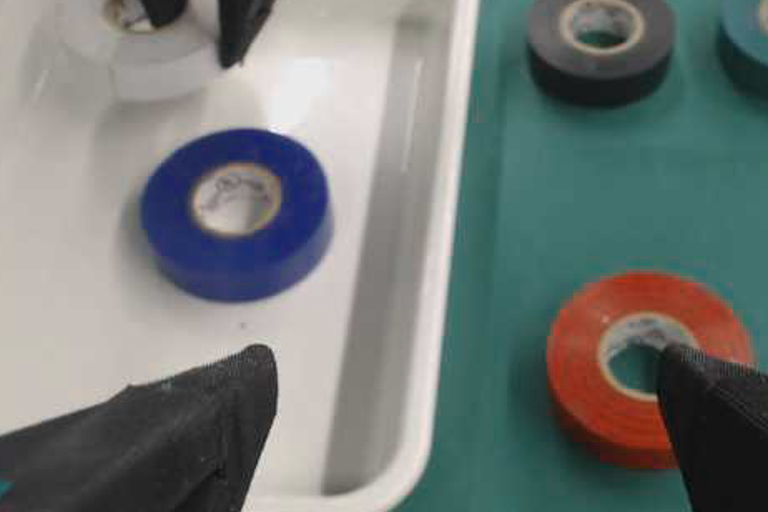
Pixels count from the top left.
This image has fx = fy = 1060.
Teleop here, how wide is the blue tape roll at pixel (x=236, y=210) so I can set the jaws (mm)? 72 millimeters
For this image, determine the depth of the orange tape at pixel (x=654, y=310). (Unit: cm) 39.6 centimeters
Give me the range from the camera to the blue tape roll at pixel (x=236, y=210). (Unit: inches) 17.4 inches
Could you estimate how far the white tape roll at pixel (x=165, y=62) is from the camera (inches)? 16.4 inches
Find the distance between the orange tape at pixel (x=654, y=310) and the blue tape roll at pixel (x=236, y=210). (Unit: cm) 17.7 centimeters
